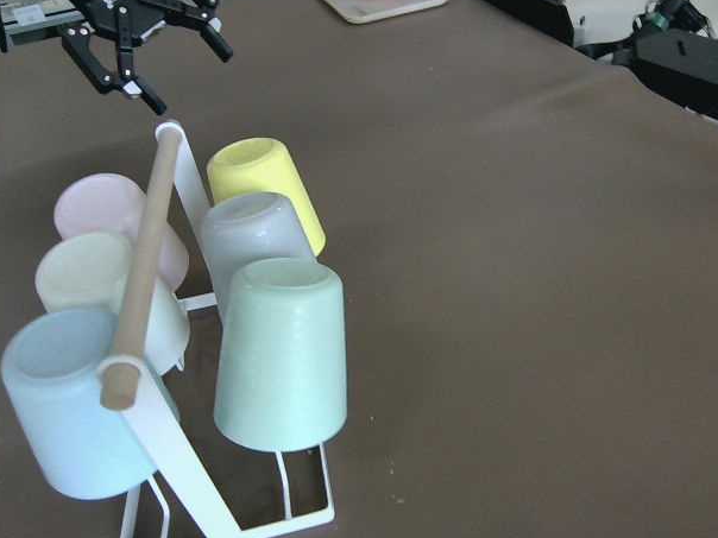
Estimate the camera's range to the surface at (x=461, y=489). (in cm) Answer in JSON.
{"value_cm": 34.8}
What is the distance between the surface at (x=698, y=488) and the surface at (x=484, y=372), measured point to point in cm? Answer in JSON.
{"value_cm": 15.1}
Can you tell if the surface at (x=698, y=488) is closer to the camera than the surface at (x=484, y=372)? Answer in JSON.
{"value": true}
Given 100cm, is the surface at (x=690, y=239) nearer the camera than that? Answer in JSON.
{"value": true}
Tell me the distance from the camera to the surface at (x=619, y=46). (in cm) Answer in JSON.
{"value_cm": 102.2}
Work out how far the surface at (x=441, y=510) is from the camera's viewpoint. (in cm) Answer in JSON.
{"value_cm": 34.0}
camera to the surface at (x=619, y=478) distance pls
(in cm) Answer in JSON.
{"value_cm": 34.1}
